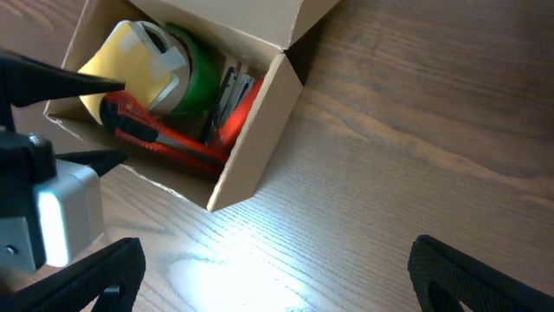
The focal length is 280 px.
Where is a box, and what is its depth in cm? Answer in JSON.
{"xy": [253, 29], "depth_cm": 20.6}
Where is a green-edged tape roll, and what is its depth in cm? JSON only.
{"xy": [201, 94], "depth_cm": 29.0}
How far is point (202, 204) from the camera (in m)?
0.22
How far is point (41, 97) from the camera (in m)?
0.15
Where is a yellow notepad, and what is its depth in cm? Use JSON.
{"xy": [122, 61], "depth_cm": 23.1}
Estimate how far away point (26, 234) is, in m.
0.11
